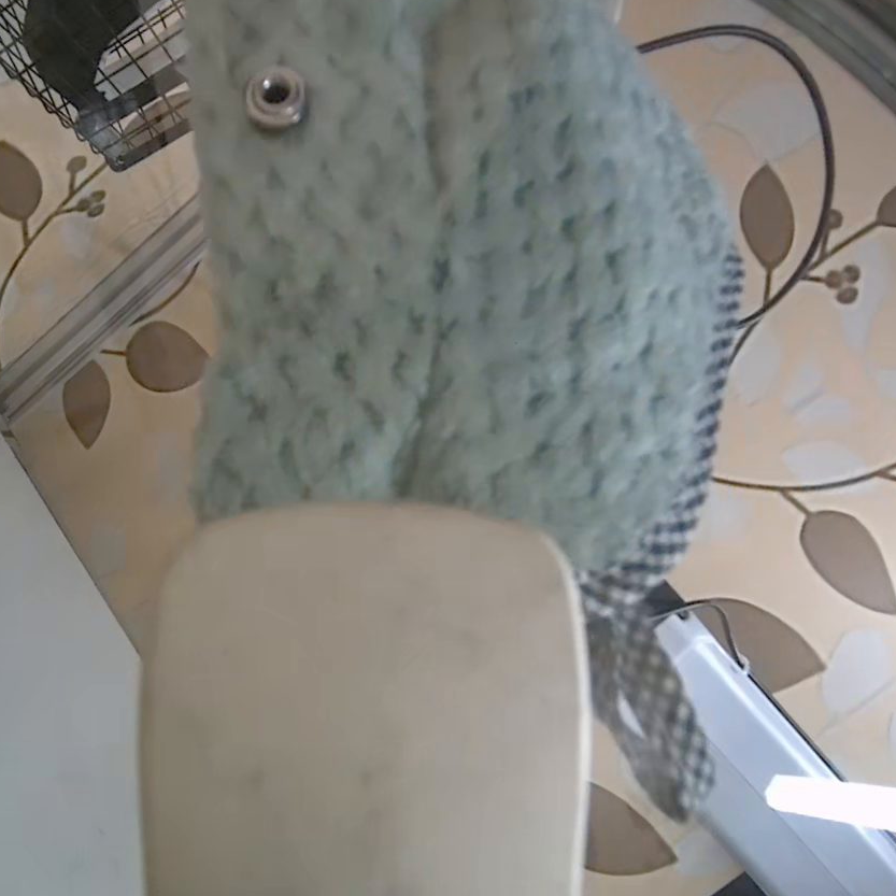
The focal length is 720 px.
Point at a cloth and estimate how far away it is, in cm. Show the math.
Position in the image: (478, 260)
Edge pixels: (218, 349), (731, 349)
Apparent size = 731 − 218 = 513 px
Actual size ≈ 6.6 cm
Distance from the camera = focal length × actual size ÷ apparent size = 720 × 6.6 ÷ 513 = 9.3 cm
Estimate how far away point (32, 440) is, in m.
0.773
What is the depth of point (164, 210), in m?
0.710
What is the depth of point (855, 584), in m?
0.641
